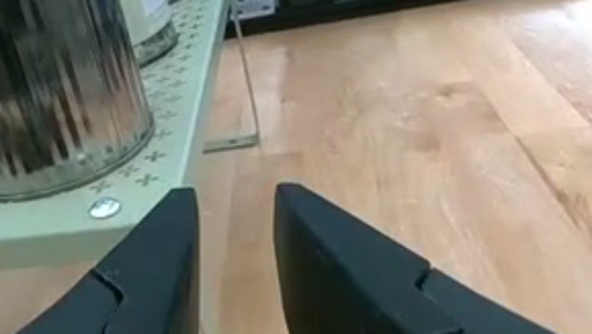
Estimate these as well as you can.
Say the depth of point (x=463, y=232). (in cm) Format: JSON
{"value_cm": 39.5}
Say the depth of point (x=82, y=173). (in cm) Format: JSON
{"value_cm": 21.3}
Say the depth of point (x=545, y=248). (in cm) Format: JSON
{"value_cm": 37.6}
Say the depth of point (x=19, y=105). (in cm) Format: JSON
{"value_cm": 19.4}
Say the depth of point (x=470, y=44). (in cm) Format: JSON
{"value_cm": 63.1}
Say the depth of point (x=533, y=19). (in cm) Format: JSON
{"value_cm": 65.8}
